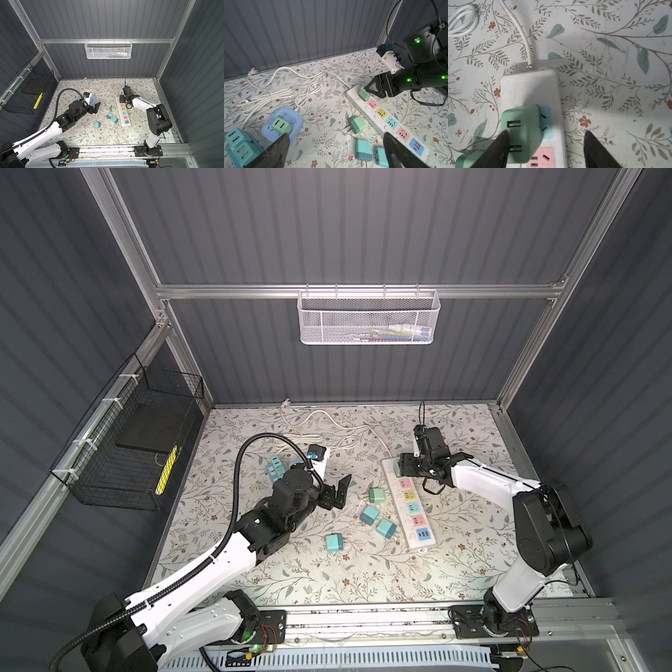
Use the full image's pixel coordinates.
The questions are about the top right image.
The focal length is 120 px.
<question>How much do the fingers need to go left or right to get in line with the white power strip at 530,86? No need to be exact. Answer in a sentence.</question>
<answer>The left/right gap between the gripper fingers and the white power strip at 530,86 measures 2 centimeters left.</answer>
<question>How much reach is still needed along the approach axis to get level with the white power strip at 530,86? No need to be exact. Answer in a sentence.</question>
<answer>In the gripper's forward direction, the gap from the tips to the white power strip at 530,86 measures 6 centimeters.</answer>
